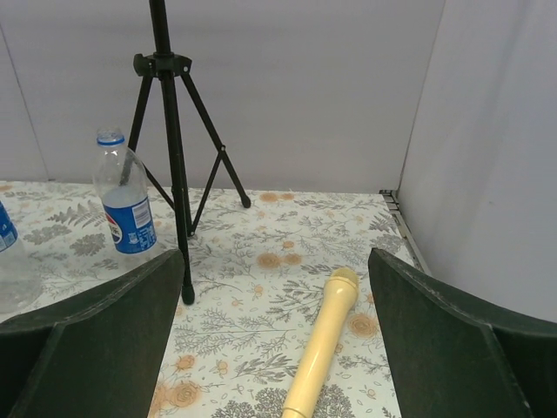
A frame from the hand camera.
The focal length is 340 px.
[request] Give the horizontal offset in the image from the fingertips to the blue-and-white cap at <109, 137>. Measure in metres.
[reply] Left: 0.198 m
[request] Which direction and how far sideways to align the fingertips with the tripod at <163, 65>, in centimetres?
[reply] Left: 14.3 cm
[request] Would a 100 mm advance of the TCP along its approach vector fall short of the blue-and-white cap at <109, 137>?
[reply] Yep
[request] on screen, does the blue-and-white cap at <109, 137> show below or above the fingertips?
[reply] Above
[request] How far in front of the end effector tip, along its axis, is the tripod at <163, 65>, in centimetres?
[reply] 32.7 cm
